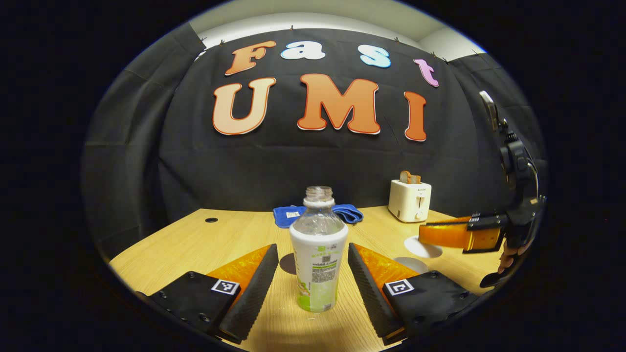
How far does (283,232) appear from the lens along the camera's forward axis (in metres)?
0.441

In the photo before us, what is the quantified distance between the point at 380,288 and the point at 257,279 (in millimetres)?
79

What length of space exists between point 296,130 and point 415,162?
62.0 cm

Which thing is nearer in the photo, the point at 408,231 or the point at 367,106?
the point at 408,231

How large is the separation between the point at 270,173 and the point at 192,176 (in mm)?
382

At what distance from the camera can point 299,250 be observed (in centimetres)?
14.1

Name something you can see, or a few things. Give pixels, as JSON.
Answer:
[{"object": "teacup", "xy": [410, 264]}, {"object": "lid", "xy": [424, 252]}, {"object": "water bottle", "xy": [318, 259]}]

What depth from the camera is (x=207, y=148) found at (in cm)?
55.2

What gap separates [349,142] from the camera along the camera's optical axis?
2.042ft

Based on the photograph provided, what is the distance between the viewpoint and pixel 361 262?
4.04 inches

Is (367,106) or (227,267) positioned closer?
(227,267)

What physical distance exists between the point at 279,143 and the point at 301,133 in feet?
0.325

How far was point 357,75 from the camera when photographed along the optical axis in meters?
0.573

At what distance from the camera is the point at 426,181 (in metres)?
0.709

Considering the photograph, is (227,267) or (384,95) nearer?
(227,267)

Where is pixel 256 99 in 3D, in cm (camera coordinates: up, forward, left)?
(38.5, 55.3, 24.1)

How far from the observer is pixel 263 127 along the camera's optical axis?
1.856 feet

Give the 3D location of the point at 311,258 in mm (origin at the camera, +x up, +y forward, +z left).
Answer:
(-89, 135, 1)
